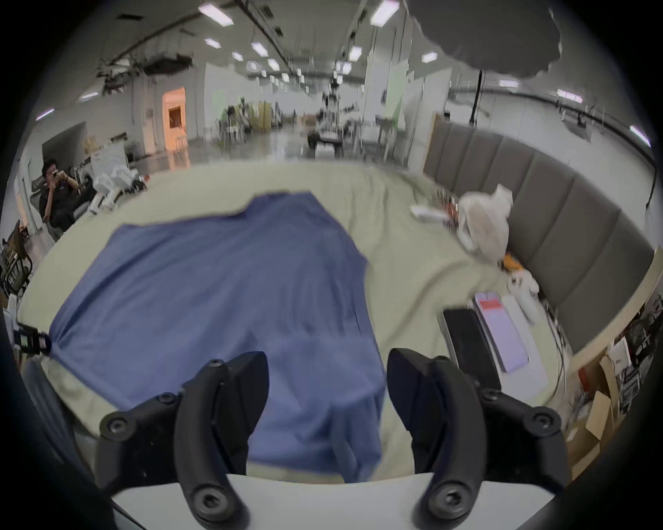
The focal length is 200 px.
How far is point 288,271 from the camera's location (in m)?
0.313

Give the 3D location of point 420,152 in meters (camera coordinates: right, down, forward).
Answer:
(1.312, -1.688, 2.424)

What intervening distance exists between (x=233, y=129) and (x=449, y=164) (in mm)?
5413

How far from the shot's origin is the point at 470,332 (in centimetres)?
25.2

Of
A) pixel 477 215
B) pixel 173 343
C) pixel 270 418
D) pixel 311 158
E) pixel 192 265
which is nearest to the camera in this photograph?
pixel 270 418

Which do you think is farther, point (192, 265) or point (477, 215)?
point (477, 215)

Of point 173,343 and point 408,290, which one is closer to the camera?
point 173,343

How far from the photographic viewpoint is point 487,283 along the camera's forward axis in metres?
0.348

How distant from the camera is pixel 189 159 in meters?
3.045

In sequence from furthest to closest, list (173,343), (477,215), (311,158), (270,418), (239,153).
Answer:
(239,153) → (311,158) → (477,215) → (173,343) → (270,418)

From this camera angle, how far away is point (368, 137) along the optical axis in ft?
13.849

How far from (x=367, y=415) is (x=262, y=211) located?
445 mm

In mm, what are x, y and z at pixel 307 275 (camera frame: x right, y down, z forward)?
(-39, 15, 312)

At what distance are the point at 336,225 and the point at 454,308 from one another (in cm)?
29.4

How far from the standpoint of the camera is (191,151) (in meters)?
3.605

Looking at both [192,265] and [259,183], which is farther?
[259,183]

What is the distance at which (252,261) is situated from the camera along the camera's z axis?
0.321 m

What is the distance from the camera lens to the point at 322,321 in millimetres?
254

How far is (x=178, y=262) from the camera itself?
293 mm

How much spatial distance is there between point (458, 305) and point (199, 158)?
4.614 metres

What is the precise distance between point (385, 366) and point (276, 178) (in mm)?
672

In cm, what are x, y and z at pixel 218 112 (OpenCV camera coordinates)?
(-357.5, -482.9, 423.4)

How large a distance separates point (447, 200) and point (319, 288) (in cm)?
66.1
